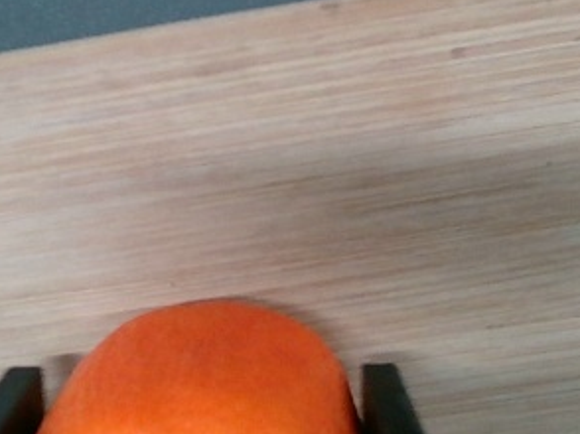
how far is point (16, 306) from point (99, 231) in real life
[mm] Tell me briefly.
Answer:
As the crow flies, point (99, 231) to point (16, 306) is 25 millimeters.
Guess how far point (99, 360) is from the lens. [mm] Tell me briefly.
Answer:
The distance from the camera to point (99, 360) is 141 millimeters.
What's the as-the-crow-flies distance from point (419, 249) to the board near (444, 156) (mm)? Tell me briefly.
Answer:
The distance from point (419, 249) to the board near (444, 156) is 20 millimeters.
